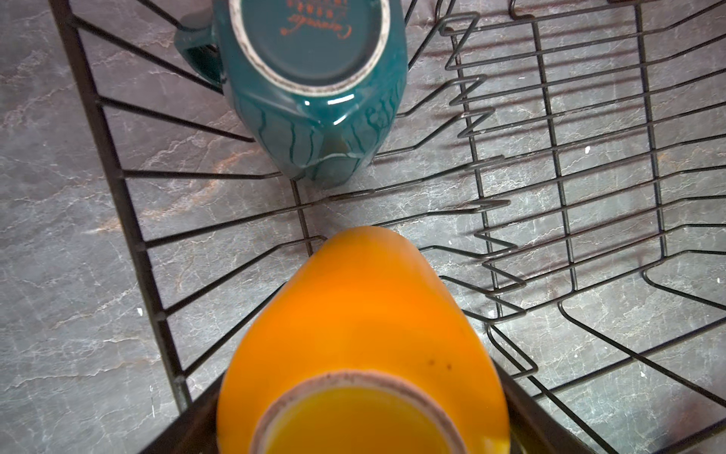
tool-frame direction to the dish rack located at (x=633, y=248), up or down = down
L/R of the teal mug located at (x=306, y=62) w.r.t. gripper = left
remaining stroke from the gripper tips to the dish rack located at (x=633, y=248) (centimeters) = 17.1
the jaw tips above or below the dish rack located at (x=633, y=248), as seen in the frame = below
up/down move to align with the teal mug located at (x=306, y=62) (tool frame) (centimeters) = 9.4 up
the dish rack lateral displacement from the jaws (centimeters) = 29.5 to the right
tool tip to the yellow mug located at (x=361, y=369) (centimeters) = 4.3
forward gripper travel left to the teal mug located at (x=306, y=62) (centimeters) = 2.6
